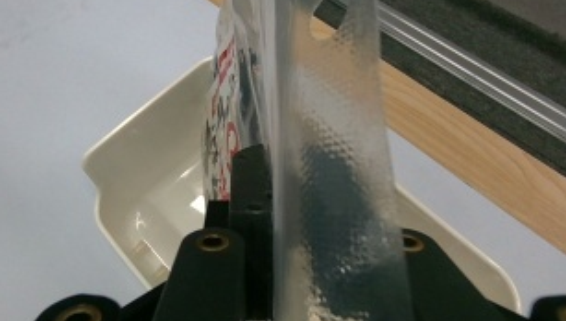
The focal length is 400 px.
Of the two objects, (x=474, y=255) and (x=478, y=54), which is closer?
(x=474, y=255)

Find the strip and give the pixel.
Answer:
[330,161]

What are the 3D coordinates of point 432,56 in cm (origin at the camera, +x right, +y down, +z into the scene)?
(40.5, -28.6, 112.4)

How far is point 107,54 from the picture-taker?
0.380 m

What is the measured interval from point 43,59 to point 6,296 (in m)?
0.224

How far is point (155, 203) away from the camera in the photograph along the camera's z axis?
31.3cm

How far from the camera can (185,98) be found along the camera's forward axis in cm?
27.1

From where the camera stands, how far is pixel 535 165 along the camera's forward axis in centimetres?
35.9

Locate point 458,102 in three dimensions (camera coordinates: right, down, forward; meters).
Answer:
(0.453, -0.152, 1.079)

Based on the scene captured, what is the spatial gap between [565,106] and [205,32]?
1.035 m

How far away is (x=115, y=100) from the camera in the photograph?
358mm

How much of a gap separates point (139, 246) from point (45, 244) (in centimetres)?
7.9

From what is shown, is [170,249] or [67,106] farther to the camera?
[67,106]

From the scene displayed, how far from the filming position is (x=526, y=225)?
33.6cm

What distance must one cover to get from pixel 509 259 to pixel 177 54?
1.072 feet

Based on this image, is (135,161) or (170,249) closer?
(135,161)

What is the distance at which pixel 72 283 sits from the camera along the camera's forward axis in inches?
11.42

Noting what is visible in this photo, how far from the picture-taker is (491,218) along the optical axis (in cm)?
31.7
